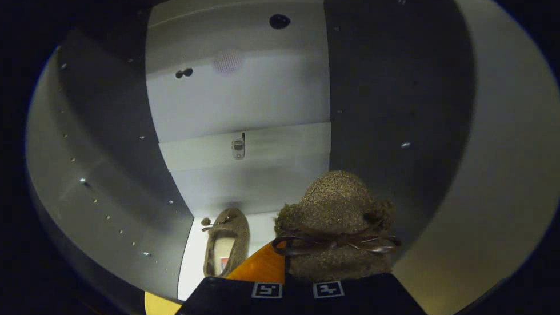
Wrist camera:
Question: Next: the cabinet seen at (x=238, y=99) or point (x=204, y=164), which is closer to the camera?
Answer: The cabinet seen at (x=238, y=99)

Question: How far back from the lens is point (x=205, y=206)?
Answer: Roughly 408 millimeters

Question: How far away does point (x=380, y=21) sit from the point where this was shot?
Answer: Roughly 119 millimeters

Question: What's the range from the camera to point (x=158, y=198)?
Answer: Roughly 288 millimeters

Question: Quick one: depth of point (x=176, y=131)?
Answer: Roughly 313 millimeters

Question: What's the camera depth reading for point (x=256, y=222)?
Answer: Roughly 398 millimeters

